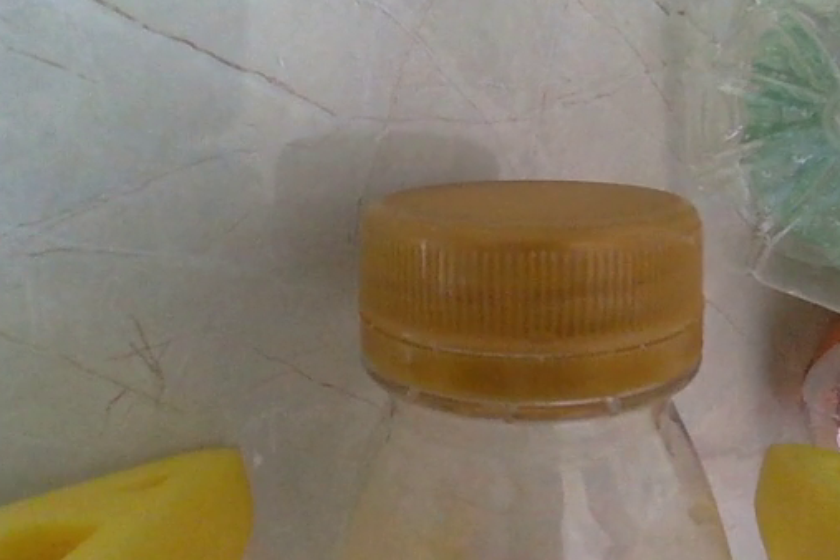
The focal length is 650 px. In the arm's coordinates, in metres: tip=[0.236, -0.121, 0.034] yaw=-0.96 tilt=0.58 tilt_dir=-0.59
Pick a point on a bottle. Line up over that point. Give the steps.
Bottle: at (535, 497)
Spot straight below the gripper: (501, 480)
Gap right in the image ~ -0.008 m, ignoring height (the point only appears right of the landing spot because of the viewpoint)
Gap up in the image ~ 0.013 m, ignoring height (the point only appears below the landing spot because of the viewpoint)
Image right, in the arm's axes = (cos(yaw), sin(yaw)) = (cos(-0.96), sin(-0.96)) = (0.574, -0.819)
Image up, in the arm's axes = (-sin(yaw), cos(yaw)) = (0.819, 0.574)
Move = gap right * image right + gap up * image up = -0.008 * (0.574, -0.819) + 0.013 * (0.819, 0.574) = (0.006, 0.014) m
New position = tip + move = (0.236, -0.121) + (0.006, 0.014) = (0.242, -0.107) m
Distance to move = sqrt(0.006**2 + 0.014**2) = 0.015 m
Lined up already (within 0.02 m)? 0.015 < 0.02, so yes
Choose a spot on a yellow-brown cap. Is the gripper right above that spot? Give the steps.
Yellow-brown cap: at (517, 294)
Spot straight below the gripper: (501, 480)
Gap right in the image ~ -0.010 m, ignoring height (the point only appears right of the landing spot because of the viewpoint)
Gap up in the image ~ 0.036 m
Image right, in the arm's axes = (cos(yaw), sin(yaw)) = (cos(-0.96), sin(-0.96)) = (0.574, -0.819)
Image up, in the arm's axes = (-sin(yaw), cos(yaw)) = (0.819, 0.574)
Move = gap right * image right + gap up * image up = -0.010 * (0.574, -0.819) + 0.036 * (0.819, 0.574) = (0.024, 0.029) m
New position = tip + move = (0.236, -0.121) + (0.024, 0.029) = (0.260, -0.092) m
Distance to move = sqrt(0.024**2 + 0.029**2) = 0.038 m
Lined up (within 0.02 m)? 0.038 >= 0.02, so no
